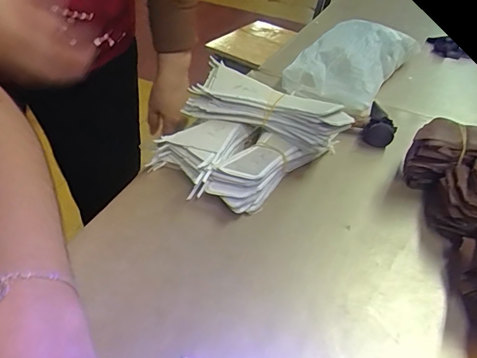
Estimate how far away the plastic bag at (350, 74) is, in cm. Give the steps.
Endpoints: (282, 89), (418, 42)
Actual size ≈ 23.9 cm
Apparent size = √((418 − 282)² + (89 − 42)²) = 144 px
Focal length ≈ 420 px
Depth = focal length × actual size ÷ apparent size = 420 × 23.9 ÷ 144 = 69.7 cm
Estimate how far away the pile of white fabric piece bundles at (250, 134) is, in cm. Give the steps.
Endpoints: (145, 167), (353, 120)
Actual size ≈ 24.3 cm
Apparent size = √((353 − 145)² + (167 − 120)²) = 213 px
Depth = focal length × actual size ÷ apparent size = 420 × 24.3 ÷ 213 = 47.9 cm
